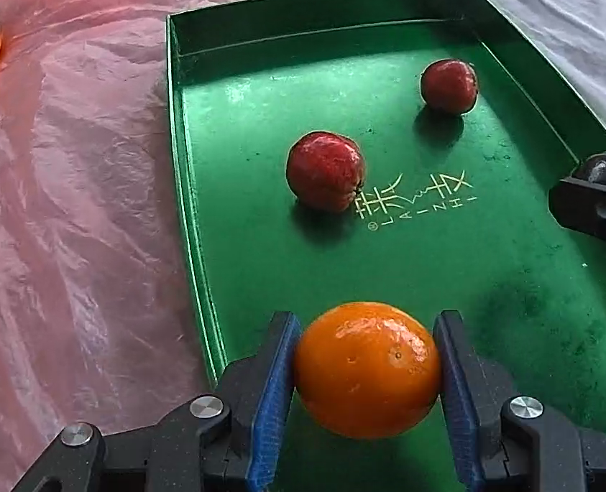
How much extra depth does the green tray at (540, 99) have over the surface at (553, 337)? A rough figure will do. Write numbers in words.
sixty-five millimetres
Q: distance between the pink sheet at (58, 171) and the orange at (367, 369)? A rough figure will do. Write numbers in words.
one hundred ninety-one millimetres
Now find how far the green tray at (540, 99) is from the surface at (553, 337). A rough figure will do. Write numbers in words.
one hundred fifty-three millimetres
Could you check which is nearer to the camera, the orange at (367, 369) or the pink sheet at (58, 171)?
the orange
In this picture, how far from the camera is the surface at (149, 164)? A rough figure will do. Write numbers in words.
two hundred fourteen millimetres
Hey, which is nearer the camera, the surface at (35, 65) or the surface at (431, 230)?
the surface at (431, 230)
Need the closer of the surface at (364, 491) and the surface at (172, 61) to the camera.
the surface at (364, 491)
